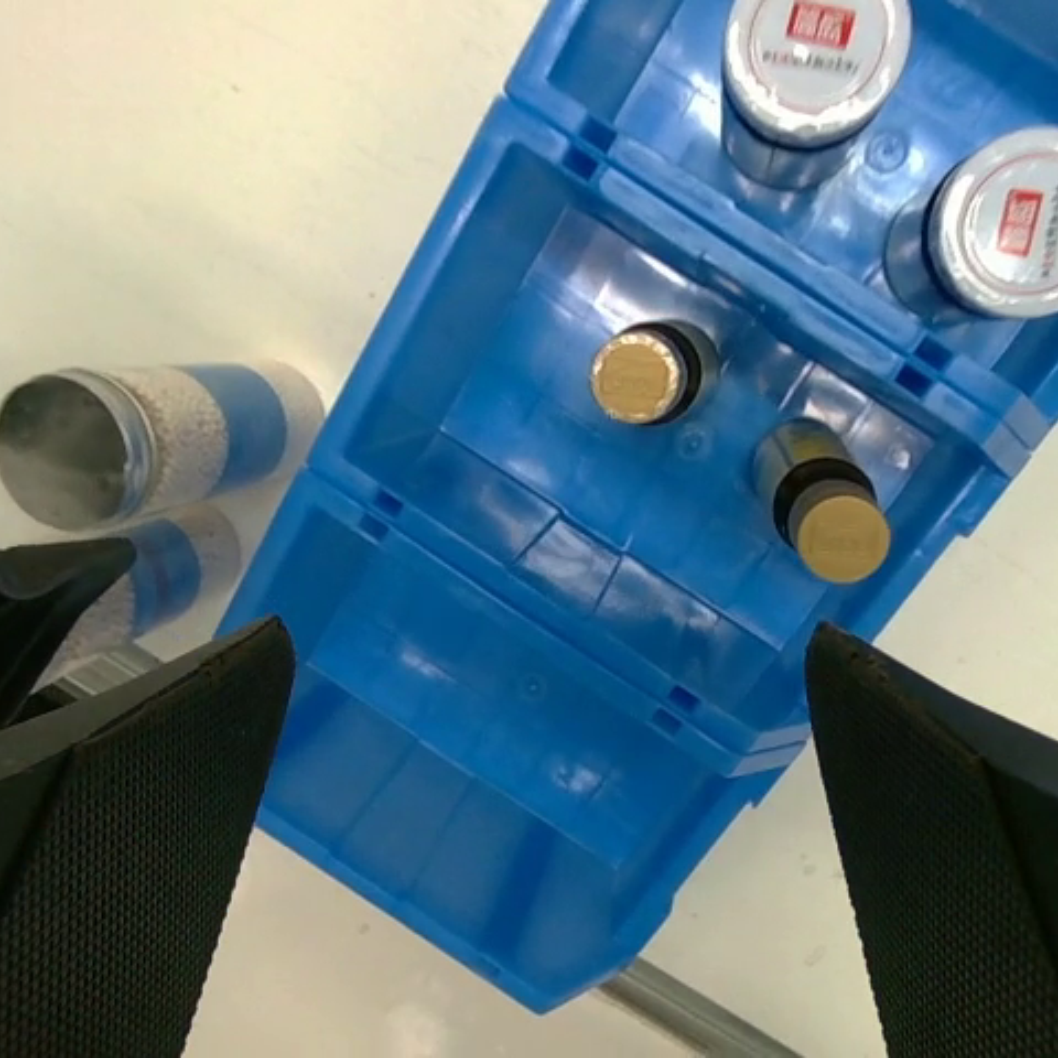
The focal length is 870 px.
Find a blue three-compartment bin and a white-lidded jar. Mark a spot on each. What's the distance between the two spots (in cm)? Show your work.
Blue three-compartment bin: pixel (549, 611), depth: about 32.7 cm
White-lidded jar: pixel (810, 67), depth: about 28.4 cm
Offset across the image: about 20.4 cm
Depth offset = 32.7 - 28.4 = 4.3 cm
Distance = sqrt(offset across the image^2 + depth offset^2) = sqrt(20.4^2 + 4.3^2) = 20.8 cm
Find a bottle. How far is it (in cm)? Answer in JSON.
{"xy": [829, 519], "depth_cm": 26.2}
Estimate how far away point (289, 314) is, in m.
0.433
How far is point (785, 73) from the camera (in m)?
0.286
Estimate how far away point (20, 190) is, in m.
0.442
